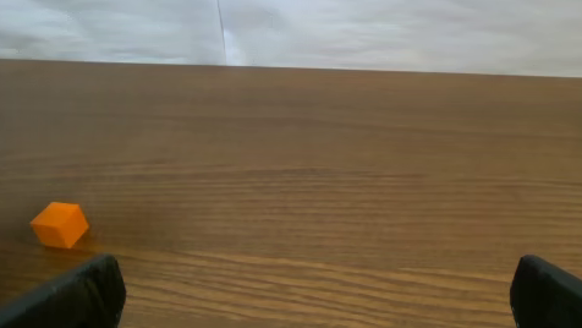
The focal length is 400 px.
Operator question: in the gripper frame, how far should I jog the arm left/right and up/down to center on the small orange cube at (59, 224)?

Left: 21.3 centimetres, down: 13.0 centimetres

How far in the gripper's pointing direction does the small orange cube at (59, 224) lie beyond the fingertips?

~18.0 centimetres

